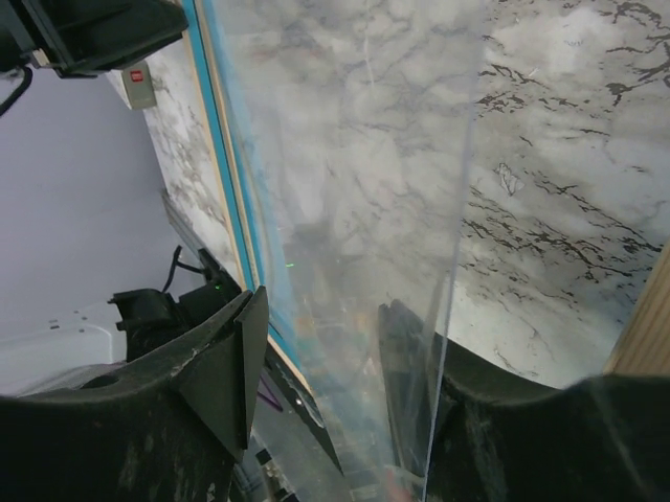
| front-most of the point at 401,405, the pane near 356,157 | the point at 401,405 |
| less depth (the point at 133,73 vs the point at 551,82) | the point at 551,82 |
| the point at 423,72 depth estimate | 0.15 m |
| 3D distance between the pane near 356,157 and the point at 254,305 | 0.11 m |
